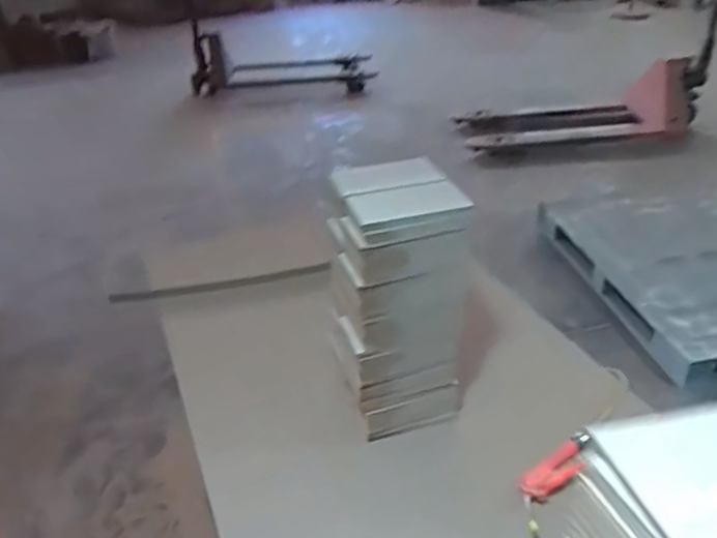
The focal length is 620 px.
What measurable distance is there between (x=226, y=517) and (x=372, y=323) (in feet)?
1.36

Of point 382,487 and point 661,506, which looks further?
point 382,487

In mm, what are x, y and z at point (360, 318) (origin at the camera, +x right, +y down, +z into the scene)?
(2, 72, 895)

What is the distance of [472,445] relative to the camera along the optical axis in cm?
103.7

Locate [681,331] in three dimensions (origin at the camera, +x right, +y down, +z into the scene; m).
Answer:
(1.172, 0.228, 2.236)

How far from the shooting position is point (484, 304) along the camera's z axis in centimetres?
114.2

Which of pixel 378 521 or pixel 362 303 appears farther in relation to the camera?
pixel 378 521

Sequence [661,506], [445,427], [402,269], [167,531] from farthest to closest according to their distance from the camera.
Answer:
[167,531] → [445,427] → [402,269] → [661,506]

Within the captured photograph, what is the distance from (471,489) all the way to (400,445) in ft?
0.44

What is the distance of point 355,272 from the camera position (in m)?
0.86

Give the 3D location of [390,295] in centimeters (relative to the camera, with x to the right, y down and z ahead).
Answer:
(4.5, 3.8, 88.1)

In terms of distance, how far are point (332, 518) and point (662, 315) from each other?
1765mm

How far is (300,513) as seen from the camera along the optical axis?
3.350ft

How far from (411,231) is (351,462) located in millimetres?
422

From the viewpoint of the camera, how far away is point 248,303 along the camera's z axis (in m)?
1.49

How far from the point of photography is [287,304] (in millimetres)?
1349

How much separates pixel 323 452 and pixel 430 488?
189 mm

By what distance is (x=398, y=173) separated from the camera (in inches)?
36.43

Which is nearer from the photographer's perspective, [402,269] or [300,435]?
[402,269]

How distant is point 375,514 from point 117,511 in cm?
111.9

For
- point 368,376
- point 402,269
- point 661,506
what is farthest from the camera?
point 368,376

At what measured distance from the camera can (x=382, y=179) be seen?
0.92 metres

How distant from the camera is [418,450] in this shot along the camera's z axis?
104.0cm
